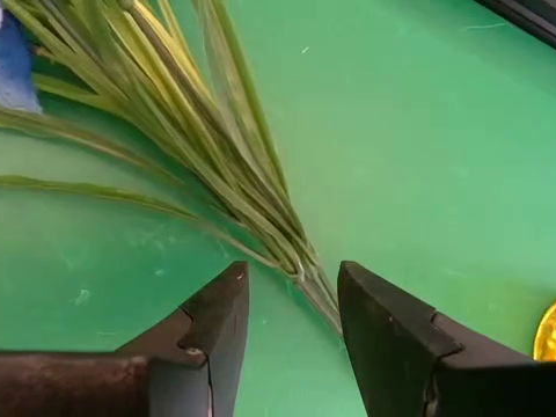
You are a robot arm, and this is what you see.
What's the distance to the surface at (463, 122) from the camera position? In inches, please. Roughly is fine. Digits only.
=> 7
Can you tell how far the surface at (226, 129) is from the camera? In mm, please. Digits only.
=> 138
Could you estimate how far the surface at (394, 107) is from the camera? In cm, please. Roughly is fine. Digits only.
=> 17
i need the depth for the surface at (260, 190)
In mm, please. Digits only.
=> 145
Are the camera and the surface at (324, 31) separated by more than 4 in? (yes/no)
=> yes
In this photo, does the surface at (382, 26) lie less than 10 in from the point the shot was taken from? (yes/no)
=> yes
